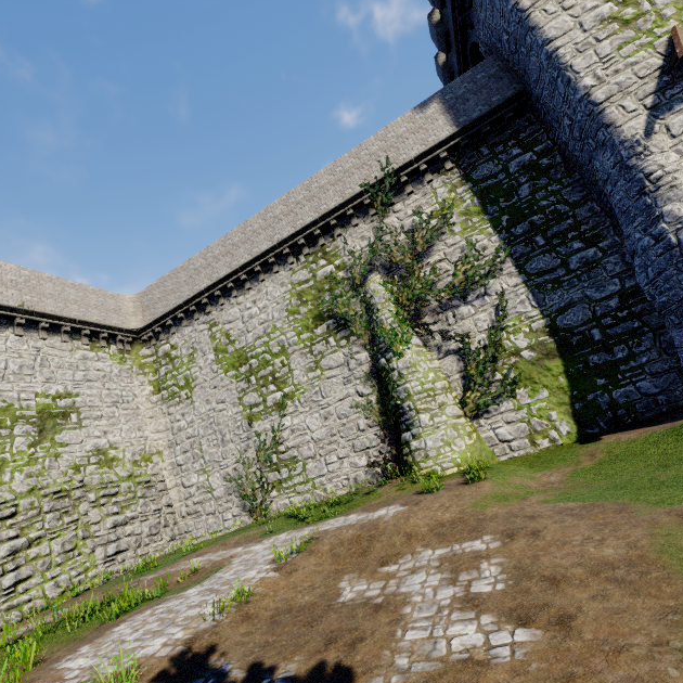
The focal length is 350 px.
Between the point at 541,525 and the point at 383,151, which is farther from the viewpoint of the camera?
the point at 383,151

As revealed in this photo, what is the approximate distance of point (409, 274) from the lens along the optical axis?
16.2m

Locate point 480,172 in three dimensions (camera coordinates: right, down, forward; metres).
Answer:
(6.25, -7.57, 15.58)

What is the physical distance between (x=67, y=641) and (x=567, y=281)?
18964 millimetres

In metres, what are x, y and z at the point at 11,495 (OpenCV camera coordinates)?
(-13.07, 6.11, 13.73)

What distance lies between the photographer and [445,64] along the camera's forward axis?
21.4 m

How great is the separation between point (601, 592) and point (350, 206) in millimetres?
16718

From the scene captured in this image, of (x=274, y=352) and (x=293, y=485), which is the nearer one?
(x=293, y=485)

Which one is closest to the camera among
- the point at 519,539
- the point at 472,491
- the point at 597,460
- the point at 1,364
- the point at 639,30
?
the point at 519,539

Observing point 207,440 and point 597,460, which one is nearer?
point 597,460

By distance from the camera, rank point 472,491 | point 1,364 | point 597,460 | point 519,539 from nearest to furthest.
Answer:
point 519,539
point 472,491
point 597,460
point 1,364

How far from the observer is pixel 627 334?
12561 millimetres

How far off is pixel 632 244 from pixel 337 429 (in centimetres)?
1316

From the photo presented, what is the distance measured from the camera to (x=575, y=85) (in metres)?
11.8

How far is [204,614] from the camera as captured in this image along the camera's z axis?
6.45 meters

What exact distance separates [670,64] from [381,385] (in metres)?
14.1

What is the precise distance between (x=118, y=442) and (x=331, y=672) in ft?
61.2

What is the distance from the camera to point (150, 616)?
321 inches

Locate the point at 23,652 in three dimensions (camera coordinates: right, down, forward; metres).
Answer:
(-7.08, 6.91, 7.71)

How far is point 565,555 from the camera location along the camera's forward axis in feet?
18.1

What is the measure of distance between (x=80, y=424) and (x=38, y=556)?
598cm

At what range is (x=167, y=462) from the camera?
66.1 ft

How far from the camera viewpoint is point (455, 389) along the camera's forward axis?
14588 mm
